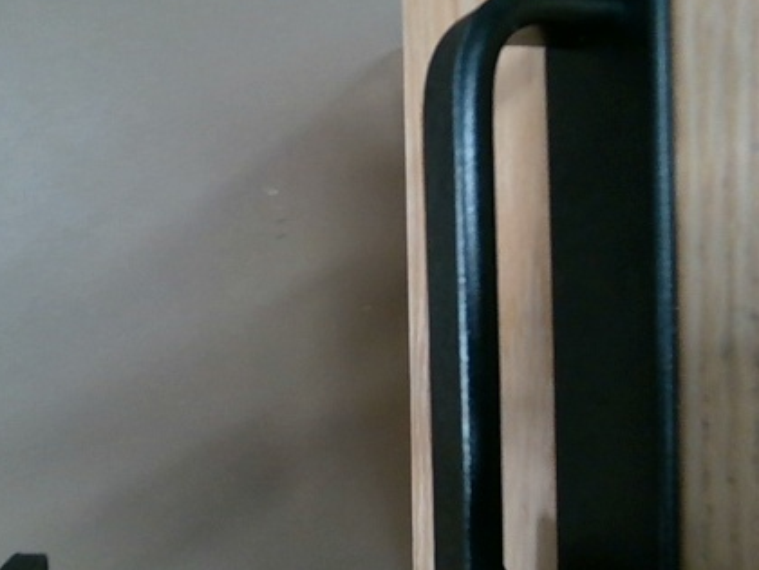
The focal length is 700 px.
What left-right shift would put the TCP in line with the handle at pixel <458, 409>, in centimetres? 3.6 to the right
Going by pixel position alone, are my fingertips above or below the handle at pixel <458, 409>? below
